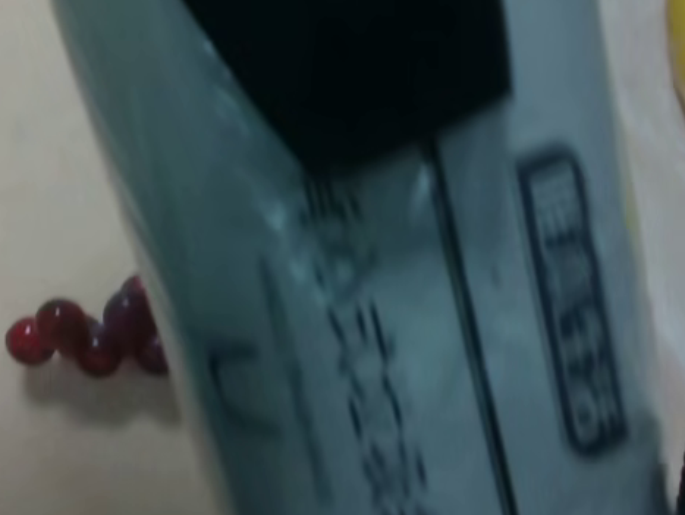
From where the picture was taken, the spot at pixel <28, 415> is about 36.0 cm away.
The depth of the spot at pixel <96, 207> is 39.8 cm.
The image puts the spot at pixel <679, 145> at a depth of 44.9 cm.
